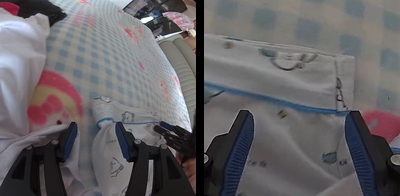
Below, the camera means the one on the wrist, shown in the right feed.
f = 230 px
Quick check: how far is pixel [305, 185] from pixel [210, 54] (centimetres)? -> The distance is about 11 centimetres.
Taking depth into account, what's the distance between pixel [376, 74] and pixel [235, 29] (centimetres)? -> approx 11 centimetres
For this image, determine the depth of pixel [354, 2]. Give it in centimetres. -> Maybe 16 centimetres.
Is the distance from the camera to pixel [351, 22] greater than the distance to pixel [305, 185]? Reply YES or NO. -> YES
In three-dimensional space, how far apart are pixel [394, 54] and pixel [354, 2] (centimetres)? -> 5 centimetres or so.
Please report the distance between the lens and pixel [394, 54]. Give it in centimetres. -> Pixel [394, 54] sits about 15 centimetres away.
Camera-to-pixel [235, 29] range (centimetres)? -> It's about 16 centimetres away.
